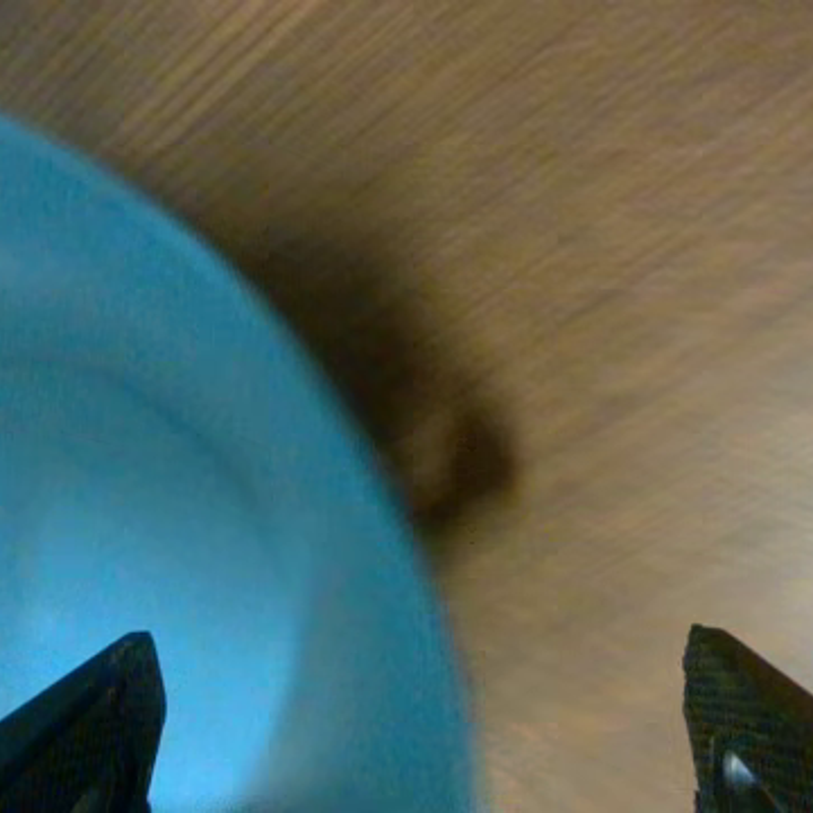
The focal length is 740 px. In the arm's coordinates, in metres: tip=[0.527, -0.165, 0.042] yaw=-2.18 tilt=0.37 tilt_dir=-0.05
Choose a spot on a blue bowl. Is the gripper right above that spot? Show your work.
Blue bowl: pixel (35, 461)
Spot straight below the gripper: (455, 557)
Gap right in the image ~ -0.089 m
Gap up in the image ~ 0.015 m
Image right, in the arm's axes = (cos(yaw), sin(yaw)) = (cos(-2.18), sin(-2.18)) = (-0.572, -0.820)
Image up, in the arm's axes = (-sin(yaw), cos(yaw)) = (0.820, -0.572)
Move = gap right * image right + gap up * image up = -0.089 * (-0.572, -0.820) + 0.015 * (0.820, -0.572) = (0.063, 0.064) m
New position = tip + move = (0.527, -0.165) + (0.063, 0.064) = (0.590, -0.101) m
Length of the move = sqrt(0.063**2 + 0.064**2) = 0.090 m
Lined up (within 0.02 m)? 0.090 >= 0.02, so no
